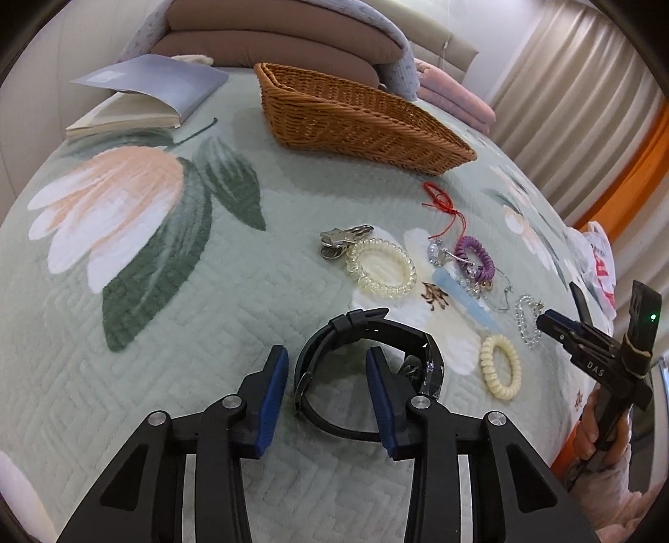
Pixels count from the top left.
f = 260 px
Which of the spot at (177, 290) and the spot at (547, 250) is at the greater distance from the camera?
The spot at (547, 250)
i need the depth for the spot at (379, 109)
13.5 in
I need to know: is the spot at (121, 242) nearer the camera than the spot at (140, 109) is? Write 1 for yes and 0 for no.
1
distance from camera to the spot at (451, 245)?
9.2 in
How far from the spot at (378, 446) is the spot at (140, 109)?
15.1 in
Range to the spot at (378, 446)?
4.4 in
